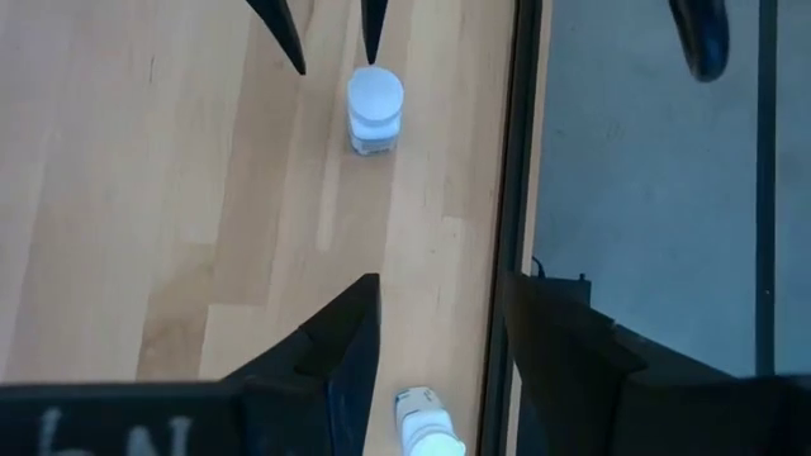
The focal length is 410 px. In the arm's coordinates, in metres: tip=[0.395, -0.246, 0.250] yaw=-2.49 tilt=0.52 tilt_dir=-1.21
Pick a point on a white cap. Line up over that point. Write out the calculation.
White cap: at (375, 88)
Where the gripper would land: (373, 283)
Error right in the picture ≈ -0.006 m
Error up in the picture ≈ 0.137 m
Picture right, in the arm's axes = (cos(yaw), sin(yaw)) = (cos(-2.49), sin(-2.49)) = (-0.795, -0.606)
Picture up, in the arm's axes = (-sin(yaw), cos(yaw)) = (0.606, -0.795)
Move = error right × picture right + error up × picture up = -0.006 × (-0.795, -0.606) + 0.137 × (0.606, -0.795) = (0.088, -0.105) m
Goal = tip + move = (0.395, -0.246) + (0.088, -0.105) = (0.483, -0.351) m
Length of the move = √(0.088² + (-0.105)²) = 0.137 m
Lined up before moving (within 0.02 m)? 0.137 ≥ 0.02, so no
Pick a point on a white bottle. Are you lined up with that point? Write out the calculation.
White bottle: at (435, 436)
Where the gripper would land: (373, 283)
Error right in the picture ≈ 0.038 m
Error up in the picture ≈ -0.105 m
Picture right, in the arm's axes = (cos(yaw), sin(yaw)) = (cos(-2.49), sin(-2.49)) = (-0.795, -0.606)
Picture up, in the arm's axes = (-sin(yaw), cos(yaw)) = (0.606, -0.795)
Move = error right × picture right + error up × picture up = 0.038 × (-0.795, -0.606) + (-0.105) × (0.606, -0.795) = (-0.094, 0.060) m
Goal = tip + move = (0.395, -0.246) + (-0.094, 0.060) = (0.301, -0.186) m
Length of the move = √((-0.094)² + 0.060²) = 0.112 m
Lined up (within 0.02 m)? 0.112 ≥ 0.02, so no
